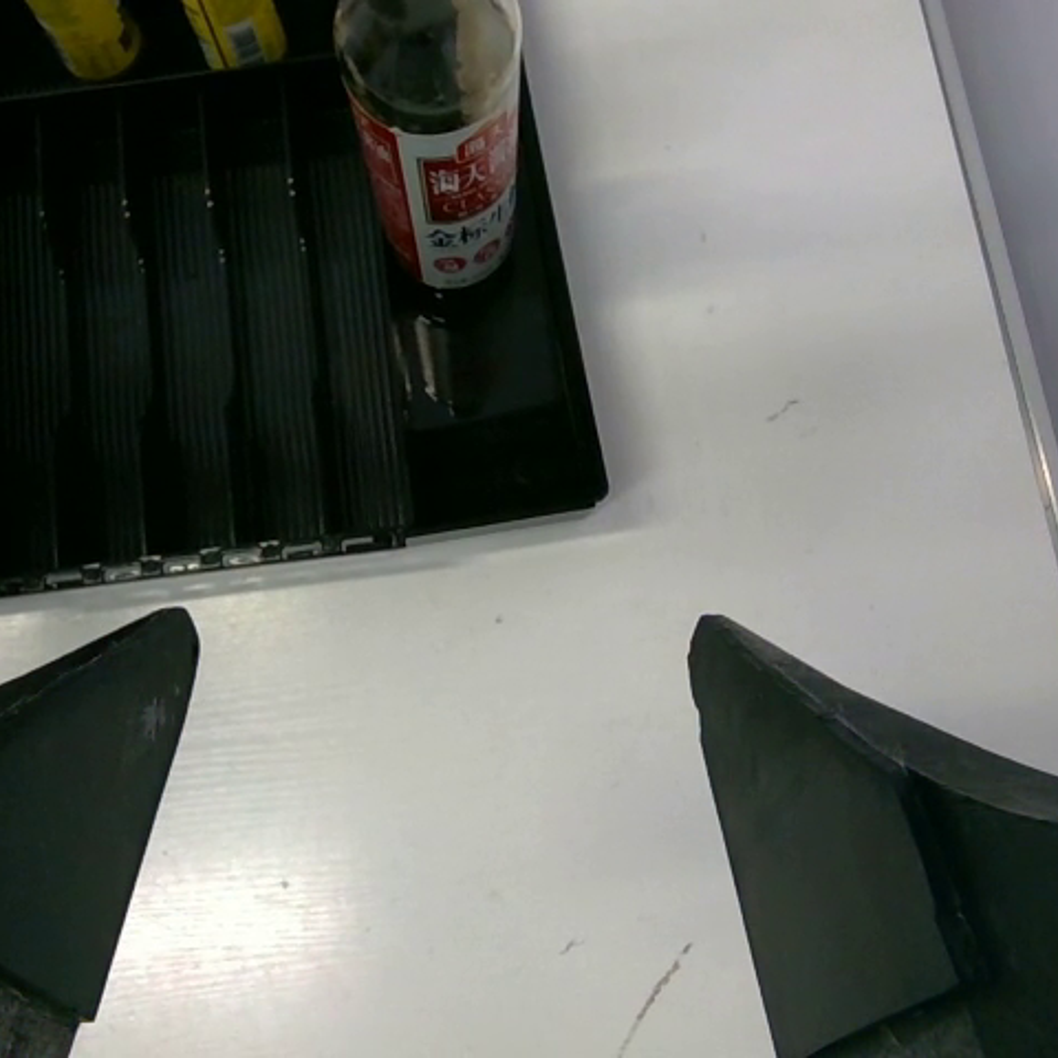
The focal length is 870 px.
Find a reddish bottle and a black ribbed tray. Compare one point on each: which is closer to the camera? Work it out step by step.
Reddish bottle: pixel (430, 65), depth: about 28.1 cm
Black ribbed tray: pixel (190, 373), depth: about 44.8 cm
Compare the depths: 28.1 < 44.8
Answer: reddish bottle
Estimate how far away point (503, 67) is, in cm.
29.4
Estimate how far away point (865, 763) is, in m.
0.083
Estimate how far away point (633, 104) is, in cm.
47.3
